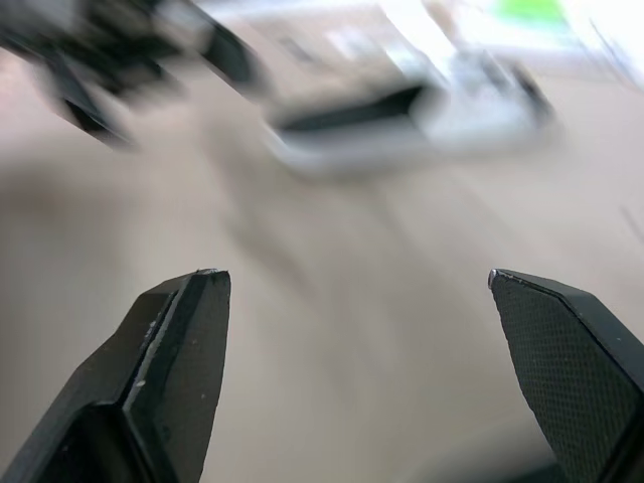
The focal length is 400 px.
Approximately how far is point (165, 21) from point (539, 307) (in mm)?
228

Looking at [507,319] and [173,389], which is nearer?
[173,389]

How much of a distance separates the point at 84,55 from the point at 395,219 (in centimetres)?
21.7

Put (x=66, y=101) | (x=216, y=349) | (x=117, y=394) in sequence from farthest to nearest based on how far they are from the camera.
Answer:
(x=66, y=101) > (x=216, y=349) > (x=117, y=394)

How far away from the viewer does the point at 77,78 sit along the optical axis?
203 mm

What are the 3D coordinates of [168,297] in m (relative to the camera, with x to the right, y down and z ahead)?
(-0.029, 0.010, 0.073)

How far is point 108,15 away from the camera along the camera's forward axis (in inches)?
8.15

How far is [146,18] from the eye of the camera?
0.209 meters

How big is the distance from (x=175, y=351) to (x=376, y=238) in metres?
0.221

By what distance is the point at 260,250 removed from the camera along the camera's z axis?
0.263 m

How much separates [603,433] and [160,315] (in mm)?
75

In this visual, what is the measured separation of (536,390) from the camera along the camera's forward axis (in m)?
0.081

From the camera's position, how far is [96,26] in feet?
0.685

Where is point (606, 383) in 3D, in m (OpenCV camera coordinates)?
(0.045, 0.022, 0.061)

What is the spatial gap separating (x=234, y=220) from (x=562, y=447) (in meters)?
0.245

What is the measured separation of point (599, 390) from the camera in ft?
0.206

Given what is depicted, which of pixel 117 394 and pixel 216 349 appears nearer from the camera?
pixel 117 394

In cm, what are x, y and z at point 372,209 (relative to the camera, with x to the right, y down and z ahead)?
(3.7, -2.4, 29.7)

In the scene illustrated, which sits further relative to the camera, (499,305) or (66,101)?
(66,101)

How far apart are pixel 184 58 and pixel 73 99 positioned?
62 mm

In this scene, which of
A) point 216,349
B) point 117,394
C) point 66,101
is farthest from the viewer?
point 66,101

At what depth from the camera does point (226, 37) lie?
9.10 inches

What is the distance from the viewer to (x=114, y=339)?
6.3 centimetres
